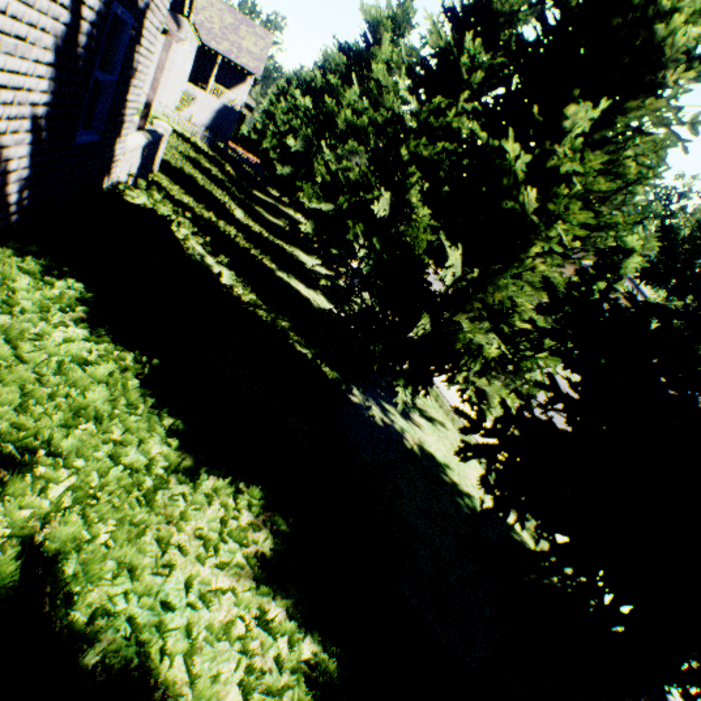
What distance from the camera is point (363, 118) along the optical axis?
15636 mm

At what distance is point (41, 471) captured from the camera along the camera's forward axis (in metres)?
2.26

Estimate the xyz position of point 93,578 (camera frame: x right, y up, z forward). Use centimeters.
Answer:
(-126, -111, 215)

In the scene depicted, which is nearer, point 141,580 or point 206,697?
point 206,697

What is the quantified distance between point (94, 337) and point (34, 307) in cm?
45

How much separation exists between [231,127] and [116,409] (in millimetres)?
42249

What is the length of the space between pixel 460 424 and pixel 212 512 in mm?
7305

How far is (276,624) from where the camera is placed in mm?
2675

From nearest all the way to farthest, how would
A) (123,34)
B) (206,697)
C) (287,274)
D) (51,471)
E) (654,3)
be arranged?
(206,697) → (51,471) → (123,34) → (654,3) → (287,274)

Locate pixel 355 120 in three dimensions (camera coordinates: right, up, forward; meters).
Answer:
(0.24, 8.94, 15.65)

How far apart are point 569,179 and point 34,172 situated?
286 inches

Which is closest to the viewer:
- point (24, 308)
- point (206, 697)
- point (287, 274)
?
point (206, 697)

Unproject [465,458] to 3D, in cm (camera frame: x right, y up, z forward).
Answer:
(98, -90, 358)

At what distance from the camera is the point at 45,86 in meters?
3.56

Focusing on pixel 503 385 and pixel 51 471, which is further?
pixel 503 385

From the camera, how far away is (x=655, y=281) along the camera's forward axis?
2618mm

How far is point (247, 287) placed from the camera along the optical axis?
7811mm

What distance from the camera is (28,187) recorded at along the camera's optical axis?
13.3 feet

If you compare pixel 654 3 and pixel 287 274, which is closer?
pixel 654 3

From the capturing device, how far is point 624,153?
634 centimetres

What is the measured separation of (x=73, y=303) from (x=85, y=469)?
180 cm

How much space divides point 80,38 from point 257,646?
17.2 feet

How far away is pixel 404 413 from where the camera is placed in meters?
8.34
